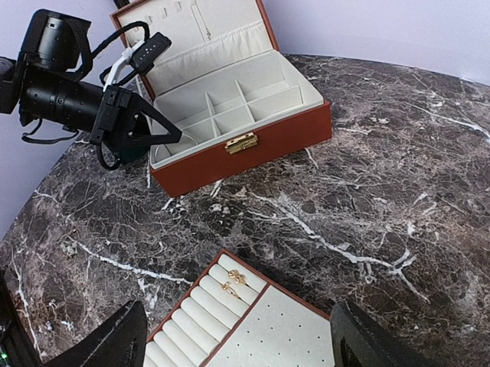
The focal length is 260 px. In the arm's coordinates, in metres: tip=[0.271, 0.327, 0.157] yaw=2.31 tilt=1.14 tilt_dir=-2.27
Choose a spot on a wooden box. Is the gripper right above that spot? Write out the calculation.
Wooden box: pixel (243, 107)
Going straight down, the gripper lands at: (282, 339)
Error right in the picture ~ -0.022 m
Error up in the picture ~ 0.295 m
Picture right, in the arm's axes = (cos(yaw), sin(yaw)) = (cos(2.31), sin(2.31)) = (-0.674, 0.739)
Picture up, in the arm's axes = (-sin(yaw), cos(yaw)) = (-0.739, -0.674)
Move = error right * picture right + error up * picture up = -0.022 * (-0.674, 0.739) + 0.295 * (-0.739, -0.674) = (-0.203, -0.215) m
Goal = tip + move = (0.271, 0.327) + (-0.203, -0.215) = (0.068, 0.112) m
Distance to move = sqrt((-0.203)**2 + (-0.215)**2) = 0.296 m
Lined up (within 0.02 m)? 0.296 >= 0.02, so no
